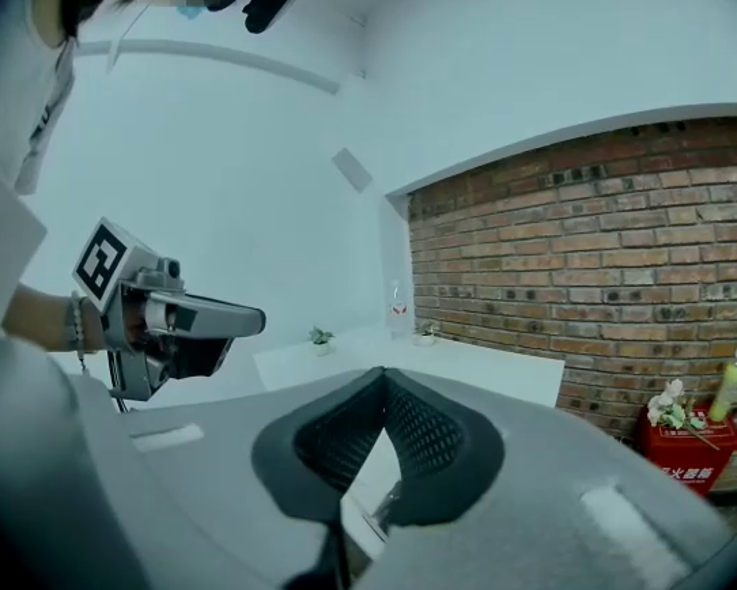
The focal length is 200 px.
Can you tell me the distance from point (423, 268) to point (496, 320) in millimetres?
429

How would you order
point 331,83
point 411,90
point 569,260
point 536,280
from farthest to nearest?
point 331,83
point 411,90
point 536,280
point 569,260

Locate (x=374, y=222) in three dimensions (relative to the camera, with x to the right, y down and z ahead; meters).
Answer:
(0.027, -0.353, 0.960)

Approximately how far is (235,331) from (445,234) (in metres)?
0.909

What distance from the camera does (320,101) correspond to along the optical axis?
841 millimetres

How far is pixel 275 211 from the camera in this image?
790 millimetres

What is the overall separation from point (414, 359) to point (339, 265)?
56.7 cm

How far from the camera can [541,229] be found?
55.4 centimetres

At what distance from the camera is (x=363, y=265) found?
1048 mm

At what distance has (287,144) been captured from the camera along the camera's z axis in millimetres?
783

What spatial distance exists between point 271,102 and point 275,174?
1.337ft

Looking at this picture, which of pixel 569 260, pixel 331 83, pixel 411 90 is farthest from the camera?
pixel 331 83

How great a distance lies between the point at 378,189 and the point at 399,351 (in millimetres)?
753

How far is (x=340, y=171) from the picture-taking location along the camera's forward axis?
3.119ft

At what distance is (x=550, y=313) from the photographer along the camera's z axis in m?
0.574

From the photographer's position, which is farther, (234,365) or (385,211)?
(385,211)

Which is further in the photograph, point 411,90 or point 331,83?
point 331,83

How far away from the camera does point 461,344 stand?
2.143 ft

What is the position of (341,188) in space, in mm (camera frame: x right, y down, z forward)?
(-141, -540, 963)

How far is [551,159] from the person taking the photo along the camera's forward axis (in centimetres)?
46.5

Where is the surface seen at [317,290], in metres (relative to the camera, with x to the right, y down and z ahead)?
(-0.228, -0.019, 0.912)

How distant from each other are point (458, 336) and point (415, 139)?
0.912 meters
